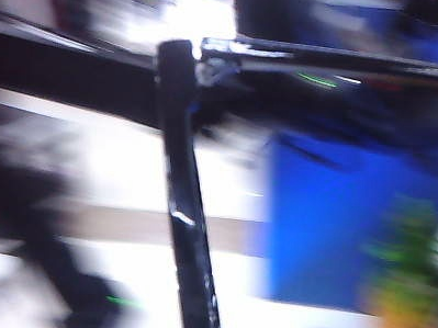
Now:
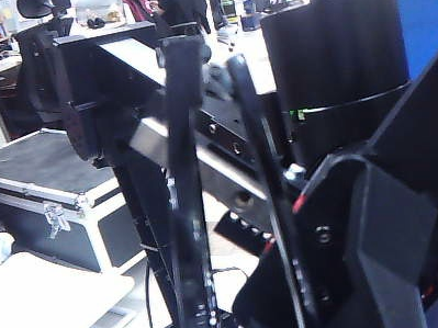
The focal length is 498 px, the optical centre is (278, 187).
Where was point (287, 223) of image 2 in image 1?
moved
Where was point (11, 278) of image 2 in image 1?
out of view
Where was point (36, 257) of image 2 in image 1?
out of view
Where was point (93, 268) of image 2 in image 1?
out of view
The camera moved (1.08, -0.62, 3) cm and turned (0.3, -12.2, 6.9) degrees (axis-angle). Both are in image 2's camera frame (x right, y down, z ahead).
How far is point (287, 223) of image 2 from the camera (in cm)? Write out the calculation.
In image 1: it moved, so can't triangulate
Estimated depth ≈ 12.8 cm
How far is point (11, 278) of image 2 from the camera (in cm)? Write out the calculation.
In image 1: out of view, so can't triangulate
Estimated depth ≈ 253.5 cm
